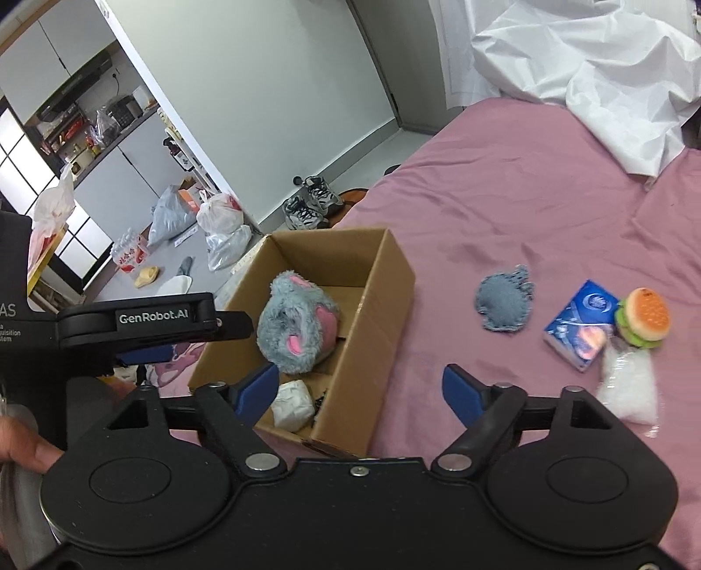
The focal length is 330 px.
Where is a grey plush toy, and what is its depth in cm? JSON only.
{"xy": [298, 323], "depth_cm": 32.2}
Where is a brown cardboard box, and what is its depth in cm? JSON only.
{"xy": [361, 266], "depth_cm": 35.6}
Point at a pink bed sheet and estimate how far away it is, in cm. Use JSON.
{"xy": [515, 183], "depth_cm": 39.6}
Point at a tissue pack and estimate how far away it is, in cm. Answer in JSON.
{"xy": [578, 333], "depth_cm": 23.1}
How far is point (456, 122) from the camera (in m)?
0.553
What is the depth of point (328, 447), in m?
0.212
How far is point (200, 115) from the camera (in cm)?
102.7
